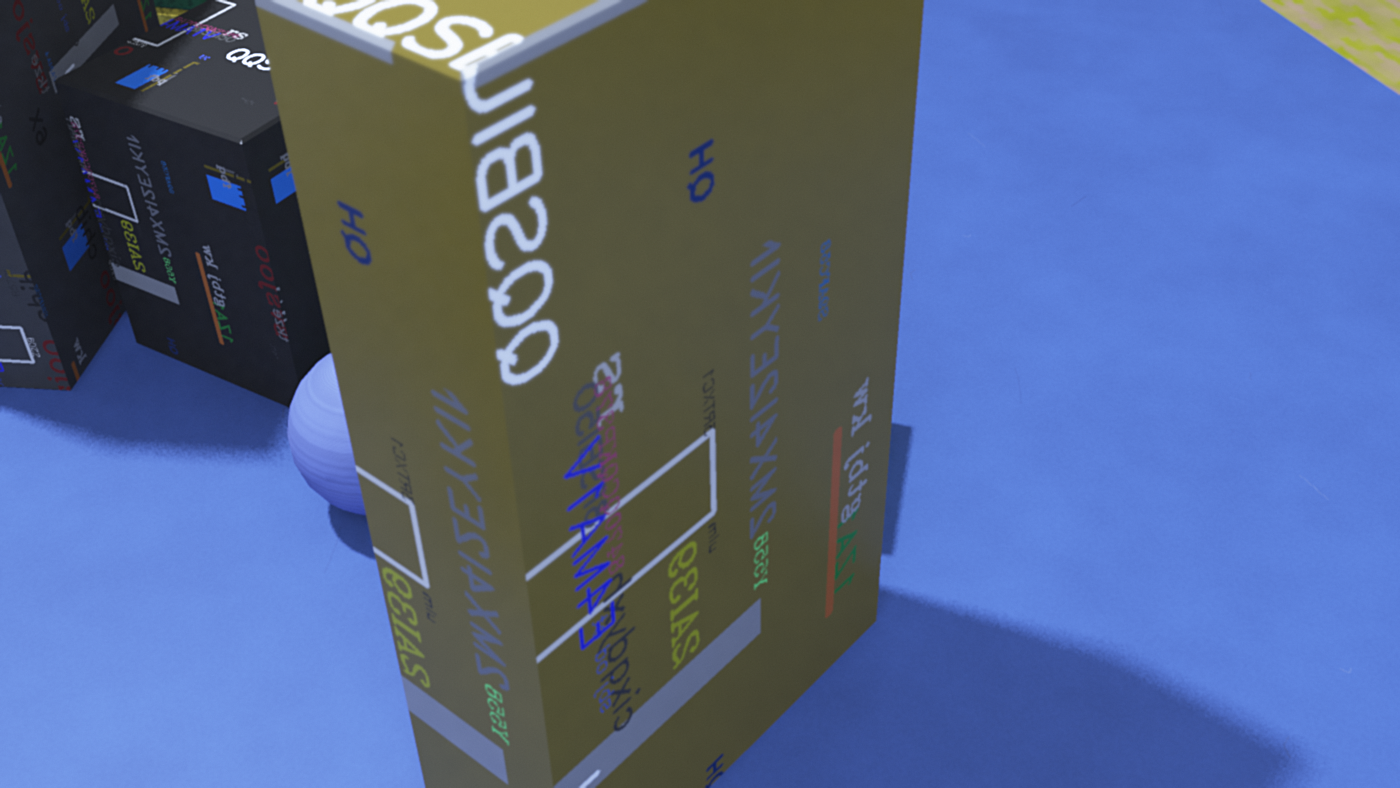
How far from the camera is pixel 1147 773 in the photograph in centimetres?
29.3

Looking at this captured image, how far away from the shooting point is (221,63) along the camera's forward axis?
36.2 centimetres

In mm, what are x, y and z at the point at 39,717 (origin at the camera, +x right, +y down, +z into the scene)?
(-134, 66, 309)

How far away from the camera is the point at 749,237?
0.735 ft

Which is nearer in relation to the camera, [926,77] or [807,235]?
[807,235]

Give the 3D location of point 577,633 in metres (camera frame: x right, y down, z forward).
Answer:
(-0.019, 0.036, 0.231)

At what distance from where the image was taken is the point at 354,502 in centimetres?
33.6

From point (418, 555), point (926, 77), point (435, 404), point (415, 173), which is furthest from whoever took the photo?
point (926, 77)

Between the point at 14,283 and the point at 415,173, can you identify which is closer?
the point at 415,173

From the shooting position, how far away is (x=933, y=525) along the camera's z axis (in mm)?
347

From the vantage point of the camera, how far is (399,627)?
25.3 centimetres

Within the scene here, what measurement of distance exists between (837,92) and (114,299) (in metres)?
0.257

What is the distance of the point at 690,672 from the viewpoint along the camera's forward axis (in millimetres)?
266

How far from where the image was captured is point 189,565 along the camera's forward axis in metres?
0.342

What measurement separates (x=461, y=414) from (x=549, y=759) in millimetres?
67

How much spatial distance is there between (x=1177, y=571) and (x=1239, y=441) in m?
0.050

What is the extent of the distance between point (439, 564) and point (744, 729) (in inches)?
3.46

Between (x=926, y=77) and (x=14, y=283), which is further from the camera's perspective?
(x=926, y=77)

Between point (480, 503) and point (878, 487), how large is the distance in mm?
107

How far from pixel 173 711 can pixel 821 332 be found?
0.158 meters

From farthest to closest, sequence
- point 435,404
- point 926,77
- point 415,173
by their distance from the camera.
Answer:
point 926,77 → point 435,404 → point 415,173

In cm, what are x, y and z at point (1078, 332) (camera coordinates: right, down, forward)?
(10.0, -1.6, 40.3)

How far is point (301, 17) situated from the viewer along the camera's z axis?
181mm
